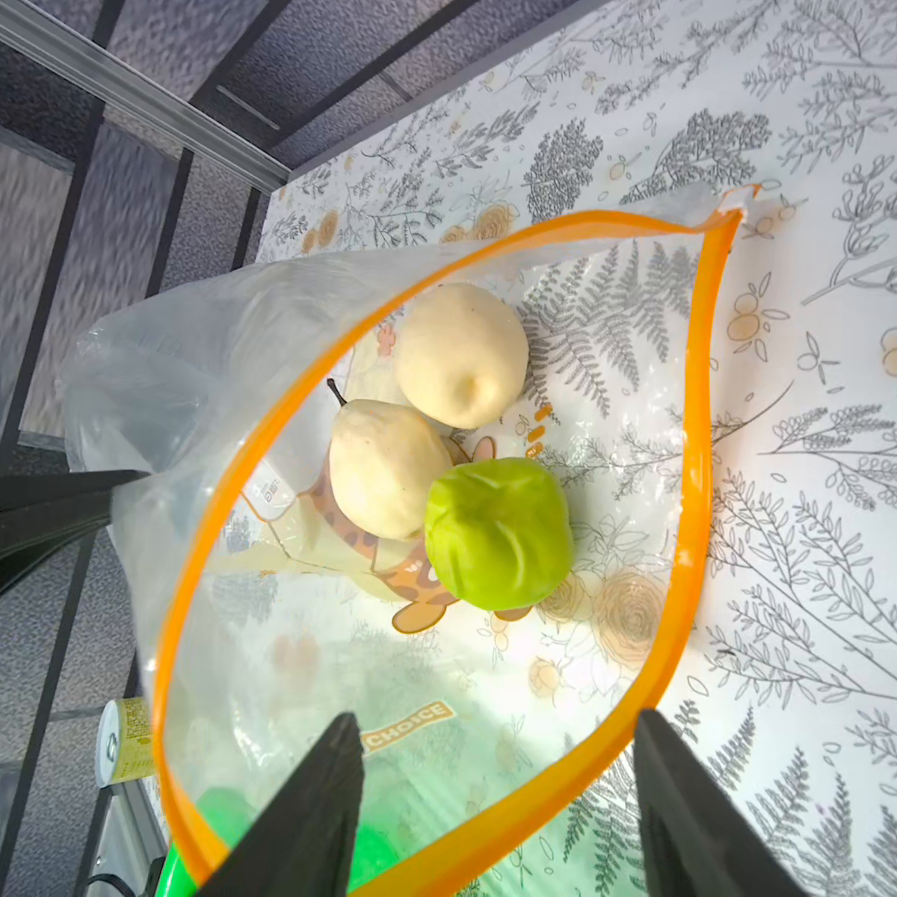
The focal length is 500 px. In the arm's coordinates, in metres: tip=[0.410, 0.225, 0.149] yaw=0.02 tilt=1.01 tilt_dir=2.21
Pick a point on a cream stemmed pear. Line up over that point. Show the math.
Cream stemmed pear: at (379, 466)
Where the gripper would land: (739, 677)
Error right in the image ≈ -0.150 m
Error up in the image ≈ 0.092 m
Image right, in the arm's axes = (cos(yaw), sin(yaw)) = (cos(0.02), sin(0.02)) = (1.000, 0.020)
Image up, in the arm's axes = (-sin(yaw), cos(yaw)) = (-0.020, 1.000)
Move = error right * image right + error up * image up = -0.150 * (1.000, 0.020) + 0.092 * (-0.020, 1.000) = (-0.152, 0.089) m
Goal = tip + move = (0.410, 0.225) + (-0.152, 0.089) = (0.258, 0.314) m
Length of the move = sqrt((-0.152)^2 + 0.089^2) = 0.176 m
Lined up to begin with (within 0.02 m)? 0.176 >= 0.02, so no
